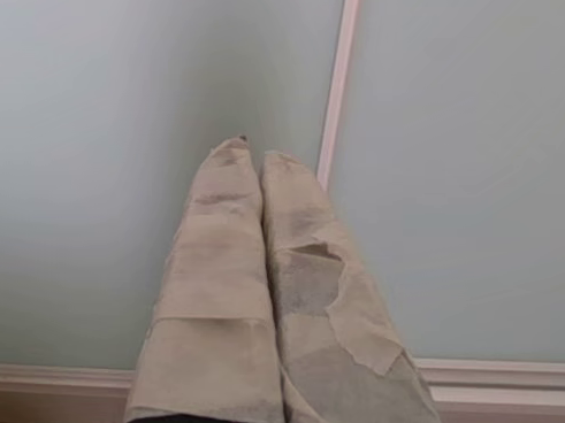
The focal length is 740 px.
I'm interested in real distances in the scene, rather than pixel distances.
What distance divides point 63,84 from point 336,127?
0.841 feet

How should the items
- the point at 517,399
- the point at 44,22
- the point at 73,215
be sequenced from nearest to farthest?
the point at 44,22 < the point at 73,215 < the point at 517,399

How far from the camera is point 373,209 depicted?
0.769 meters

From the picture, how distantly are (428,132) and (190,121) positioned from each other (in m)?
0.225

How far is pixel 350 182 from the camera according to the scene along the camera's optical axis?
2.446ft

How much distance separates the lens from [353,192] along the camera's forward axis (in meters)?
0.753

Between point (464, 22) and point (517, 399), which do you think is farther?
point (517, 399)

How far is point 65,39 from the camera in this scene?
2.086 feet

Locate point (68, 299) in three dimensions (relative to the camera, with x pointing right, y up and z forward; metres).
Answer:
(-0.241, -0.099, 0.807)

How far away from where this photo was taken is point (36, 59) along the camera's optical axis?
2.109 ft

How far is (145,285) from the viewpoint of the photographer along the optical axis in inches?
31.55

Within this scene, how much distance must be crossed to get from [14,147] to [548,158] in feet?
1.688

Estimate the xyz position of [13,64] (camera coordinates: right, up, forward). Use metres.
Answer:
(-0.244, 0.132, 0.644)

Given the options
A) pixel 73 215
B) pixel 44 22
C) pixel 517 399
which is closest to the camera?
pixel 44 22

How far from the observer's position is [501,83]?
69.7 cm

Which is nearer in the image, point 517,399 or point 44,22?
point 44,22

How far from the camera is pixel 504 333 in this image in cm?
88.1

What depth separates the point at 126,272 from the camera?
0.791 meters

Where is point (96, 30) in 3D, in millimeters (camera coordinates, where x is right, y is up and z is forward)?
(-164, 158, 633)

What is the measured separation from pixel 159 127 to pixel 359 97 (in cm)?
18.7

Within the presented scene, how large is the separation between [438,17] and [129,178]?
1.053 ft

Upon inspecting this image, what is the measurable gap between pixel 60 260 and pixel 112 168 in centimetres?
13.3
